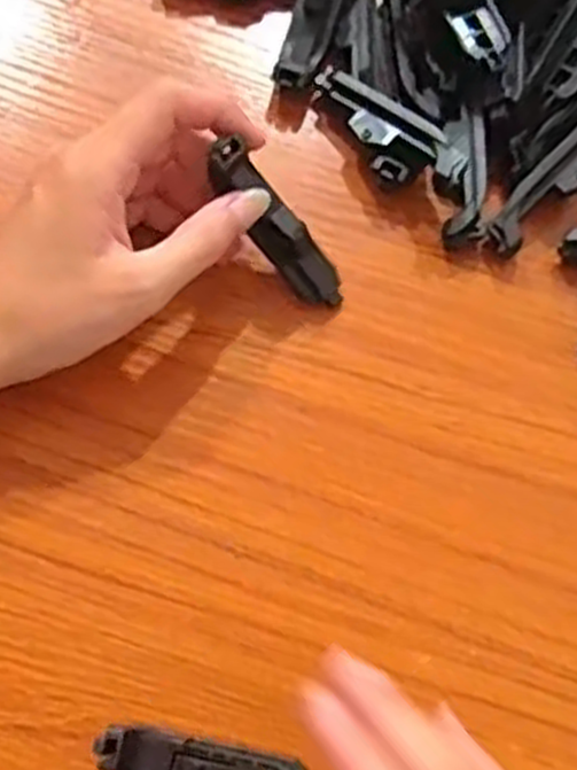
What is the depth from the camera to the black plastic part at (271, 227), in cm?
33.7
